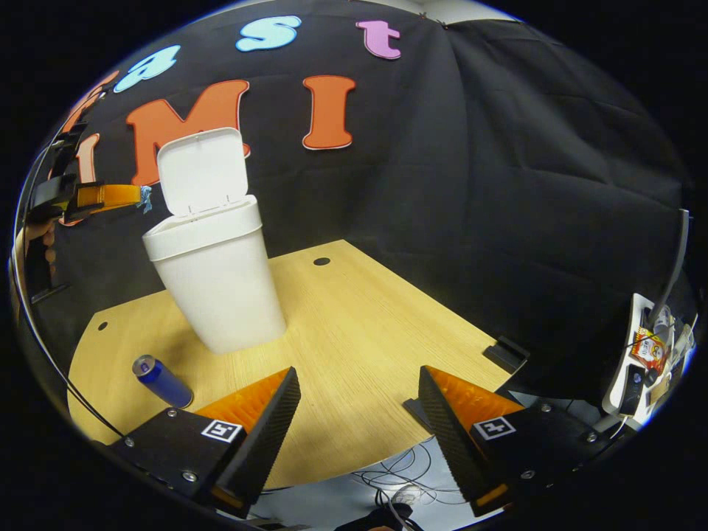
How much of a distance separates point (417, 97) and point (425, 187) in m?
0.368

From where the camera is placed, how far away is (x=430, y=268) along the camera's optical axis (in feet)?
2.794

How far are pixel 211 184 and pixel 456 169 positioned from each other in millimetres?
669

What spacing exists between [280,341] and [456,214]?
654mm

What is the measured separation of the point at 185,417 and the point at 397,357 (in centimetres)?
34.7

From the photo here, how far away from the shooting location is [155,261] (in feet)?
0.831

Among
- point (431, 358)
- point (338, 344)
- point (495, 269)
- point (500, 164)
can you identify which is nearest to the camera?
point (431, 358)

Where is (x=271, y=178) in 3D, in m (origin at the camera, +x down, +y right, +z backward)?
(-0.281, -0.233, -0.606)

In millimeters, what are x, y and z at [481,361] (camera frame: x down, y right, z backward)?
(179, 213, -322)

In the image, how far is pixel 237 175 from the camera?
413 millimetres

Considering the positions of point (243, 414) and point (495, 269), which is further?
point (495, 269)

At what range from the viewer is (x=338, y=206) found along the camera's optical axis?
30.17 inches

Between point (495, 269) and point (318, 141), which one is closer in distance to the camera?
point (318, 141)

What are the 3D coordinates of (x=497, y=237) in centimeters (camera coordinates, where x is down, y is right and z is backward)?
(-10.0, 44.0, -63.0)

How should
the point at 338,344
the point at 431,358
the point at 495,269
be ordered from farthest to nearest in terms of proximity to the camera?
the point at 495,269, the point at 338,344, the point at 431,358

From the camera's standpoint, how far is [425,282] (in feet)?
2.917

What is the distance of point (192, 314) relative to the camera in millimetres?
317

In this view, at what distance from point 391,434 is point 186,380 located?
0.362m

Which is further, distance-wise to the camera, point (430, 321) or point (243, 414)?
point (430, 321)

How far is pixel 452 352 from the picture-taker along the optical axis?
0.353m

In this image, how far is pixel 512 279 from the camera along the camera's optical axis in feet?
2.071

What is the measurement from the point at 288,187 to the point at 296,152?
12.3 centimetres

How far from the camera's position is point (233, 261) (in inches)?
12.37
